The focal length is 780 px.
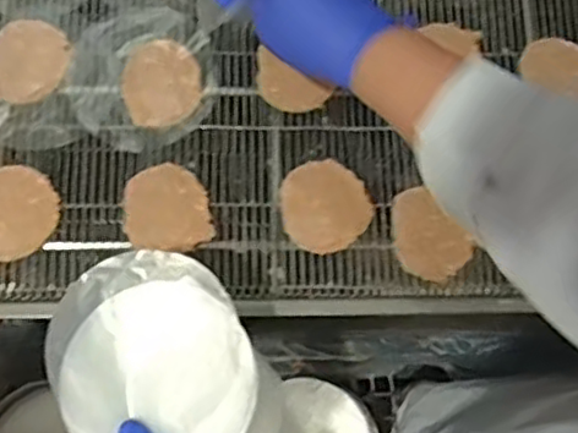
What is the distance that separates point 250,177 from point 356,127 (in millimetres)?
94

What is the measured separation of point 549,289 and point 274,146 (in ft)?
0.889

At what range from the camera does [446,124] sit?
445mm

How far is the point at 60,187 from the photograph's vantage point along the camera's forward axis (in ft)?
1.966

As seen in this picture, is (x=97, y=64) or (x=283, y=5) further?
(x=97, y=64)

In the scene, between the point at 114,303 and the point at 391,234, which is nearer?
the point at 114,303

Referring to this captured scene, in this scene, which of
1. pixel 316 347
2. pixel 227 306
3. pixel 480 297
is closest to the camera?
pixel 227 306

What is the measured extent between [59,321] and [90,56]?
24.0 cm

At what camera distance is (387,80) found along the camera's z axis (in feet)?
1.564

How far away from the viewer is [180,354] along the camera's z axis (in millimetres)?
490

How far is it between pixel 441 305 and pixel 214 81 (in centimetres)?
25.3

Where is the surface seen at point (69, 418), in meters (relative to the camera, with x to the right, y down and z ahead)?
(-0.135, 0.125, 0.480)

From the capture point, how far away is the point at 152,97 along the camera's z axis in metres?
0.620

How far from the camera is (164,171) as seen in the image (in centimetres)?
60.2

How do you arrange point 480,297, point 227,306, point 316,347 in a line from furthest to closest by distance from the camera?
point 316,347, point 480,297, point 227,306

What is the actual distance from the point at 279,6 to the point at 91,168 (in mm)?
202

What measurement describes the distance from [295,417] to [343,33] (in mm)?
412

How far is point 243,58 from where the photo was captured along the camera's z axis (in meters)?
0.629

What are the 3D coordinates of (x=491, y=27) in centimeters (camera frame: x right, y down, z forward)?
(17.0, -15.8, 64.7)

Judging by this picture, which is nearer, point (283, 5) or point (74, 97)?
point (283, 5)

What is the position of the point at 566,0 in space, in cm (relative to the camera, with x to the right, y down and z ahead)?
(23.7, -18.5, 66.0)

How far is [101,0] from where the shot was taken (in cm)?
64.5

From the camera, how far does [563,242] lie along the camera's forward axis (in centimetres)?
41.2
